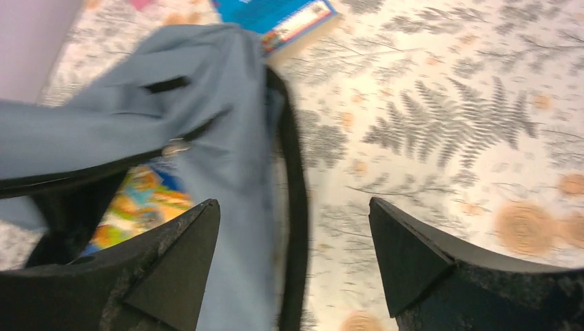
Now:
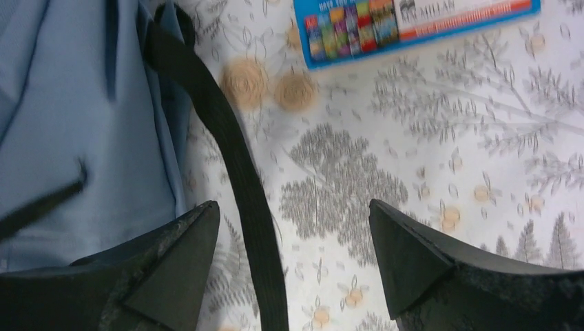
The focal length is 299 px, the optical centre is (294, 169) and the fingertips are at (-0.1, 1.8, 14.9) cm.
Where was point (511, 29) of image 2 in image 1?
[335, 28]
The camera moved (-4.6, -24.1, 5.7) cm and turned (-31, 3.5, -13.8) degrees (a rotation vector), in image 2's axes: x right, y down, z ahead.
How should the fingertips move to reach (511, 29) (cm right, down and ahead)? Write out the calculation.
In image 1: (335, 28)
Lens distortion: small
Corrected for the turn = (335, 28) rotated by (31, -3.5, 13.8) degrees = (413, -245)
Shift in y = -245 − 29 = -274 px
Pixels from centre = -245 − 169 = -414 px
Depth = (focal length × move down − pixels from centre × move ahead) ÷ shift = (299 × (-24.1) − (-414) × 5.7) ÷ (-274) = (-7205.9 − (-2359.8)) ÷ (-274) = -4846.1 ÷ (-274) = 17.7 cm
Right of the camera ≈ 13.0 cm
Down from the camera ≈ -8.3 cm
Offset = (right, down, depth) − fingertips = (13.0, -8.3, 17.7) − (-0.1, 1.8, 14.9) = (13.1, -10.1, 2.8) cm
Between the fingers? no
